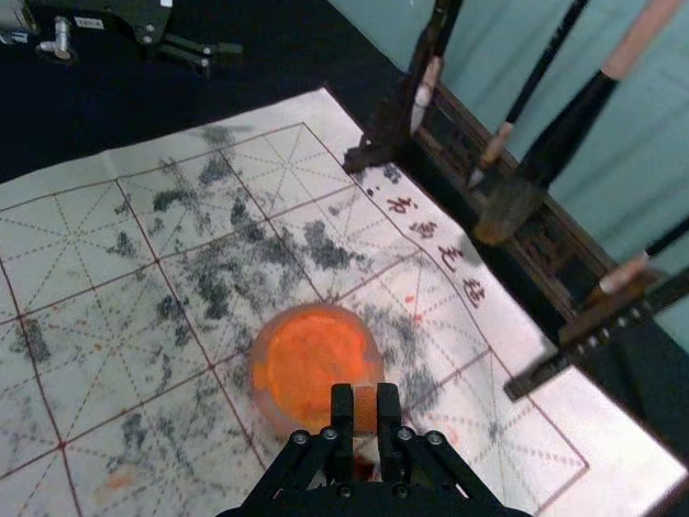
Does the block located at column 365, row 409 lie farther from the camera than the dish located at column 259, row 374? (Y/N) N.
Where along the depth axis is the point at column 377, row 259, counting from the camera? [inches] Around 14.4 in.
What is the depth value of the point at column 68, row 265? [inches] Around 12.7 in.
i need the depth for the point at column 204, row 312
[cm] Around 31.8 cm.
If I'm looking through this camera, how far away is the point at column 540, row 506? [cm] Around 27.3 cm.
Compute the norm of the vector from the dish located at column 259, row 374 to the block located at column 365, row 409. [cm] Around 14.1 cm.
